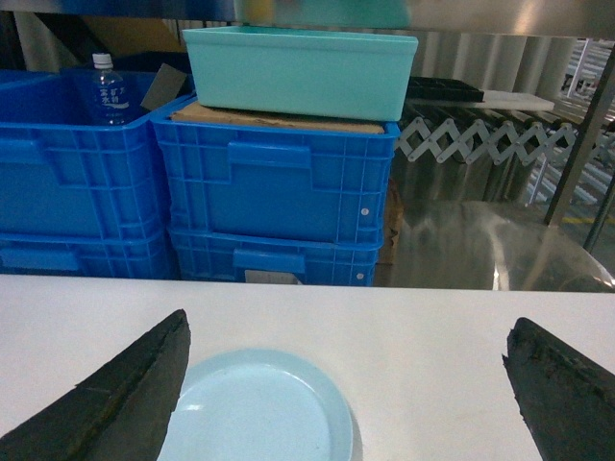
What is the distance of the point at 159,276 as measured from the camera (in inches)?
22.79

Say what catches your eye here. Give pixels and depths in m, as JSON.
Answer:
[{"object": "tray", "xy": [255, 413], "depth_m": 0.364}, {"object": "folding metal gate", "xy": [479, 138], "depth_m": 1.388}]

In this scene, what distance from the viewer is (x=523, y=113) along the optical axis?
1.455 m

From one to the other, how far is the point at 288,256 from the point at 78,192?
0.286 m

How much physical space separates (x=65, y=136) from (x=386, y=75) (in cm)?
40.2

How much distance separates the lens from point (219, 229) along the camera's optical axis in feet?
1.823

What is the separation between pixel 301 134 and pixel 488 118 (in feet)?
3.736

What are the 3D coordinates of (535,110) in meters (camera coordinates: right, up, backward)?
(0.875, 0.501, -1.509)

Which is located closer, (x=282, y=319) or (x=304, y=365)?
(x=304, y=365)

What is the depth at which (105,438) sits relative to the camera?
6.8 cm

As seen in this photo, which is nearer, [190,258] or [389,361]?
[389,361]

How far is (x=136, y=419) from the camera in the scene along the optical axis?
0.077 metres

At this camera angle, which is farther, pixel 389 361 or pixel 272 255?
pixel 272 255

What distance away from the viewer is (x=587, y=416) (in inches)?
2.98

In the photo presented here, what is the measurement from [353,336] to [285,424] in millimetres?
140

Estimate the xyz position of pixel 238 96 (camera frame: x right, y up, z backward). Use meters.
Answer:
(-0.107, 0.202, -0.549)

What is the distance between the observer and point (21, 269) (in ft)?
1.825

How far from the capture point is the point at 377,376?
41.1 centimetres
